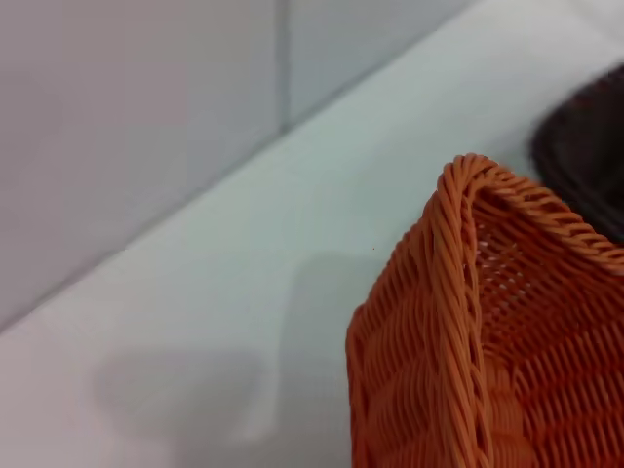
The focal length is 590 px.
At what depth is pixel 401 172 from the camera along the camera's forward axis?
554mm

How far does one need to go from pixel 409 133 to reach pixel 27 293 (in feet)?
1.21

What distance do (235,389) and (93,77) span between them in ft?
0.78

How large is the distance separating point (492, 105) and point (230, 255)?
0.995ft

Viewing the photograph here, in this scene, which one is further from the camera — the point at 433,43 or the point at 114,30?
the point at 433,43

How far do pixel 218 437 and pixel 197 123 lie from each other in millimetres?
239

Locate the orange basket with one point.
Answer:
(469, 323)

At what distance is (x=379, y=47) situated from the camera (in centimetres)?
59.1

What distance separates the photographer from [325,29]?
1.651 feet

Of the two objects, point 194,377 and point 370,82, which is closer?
point 194,377

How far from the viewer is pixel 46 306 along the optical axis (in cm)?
48.6

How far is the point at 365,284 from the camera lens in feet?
1.61

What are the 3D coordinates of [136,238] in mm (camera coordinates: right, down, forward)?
(-148, 2, 521)

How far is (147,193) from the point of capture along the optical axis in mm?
493

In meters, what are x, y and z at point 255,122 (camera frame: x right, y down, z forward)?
(-0.044, -0.101, 0.527)

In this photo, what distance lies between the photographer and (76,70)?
1.169 feet

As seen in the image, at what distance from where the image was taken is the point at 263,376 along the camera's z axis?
0.45 m
